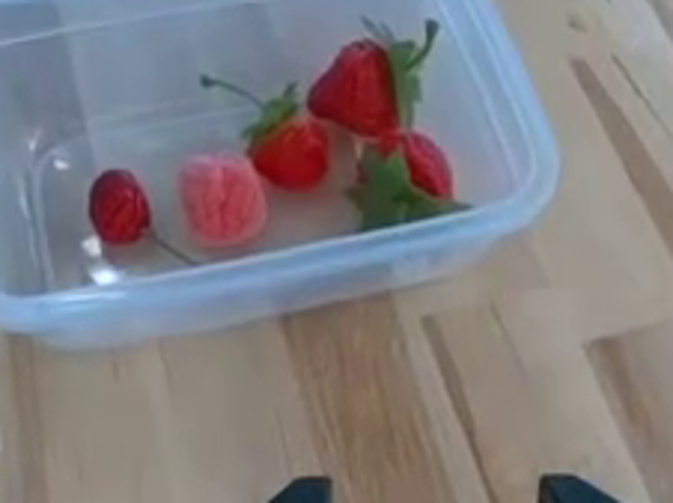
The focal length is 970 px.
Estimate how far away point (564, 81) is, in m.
0.362
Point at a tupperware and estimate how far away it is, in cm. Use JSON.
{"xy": [64, 55], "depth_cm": 31.4}
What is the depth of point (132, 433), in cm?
28.5
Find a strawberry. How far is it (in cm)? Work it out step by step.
Position in the image: (361, 96)
Opposite edges: (334, 57), (419, 85)
Size in the image = √((419 − 334)² + (85 − 57)²) = 89 px
Physical size ≈ 3.1 cm
Depth = focal length × physical size ÷ size in the image = 970 × 3.1 ÷ 89 = 33.8 cm
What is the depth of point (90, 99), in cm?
33.0
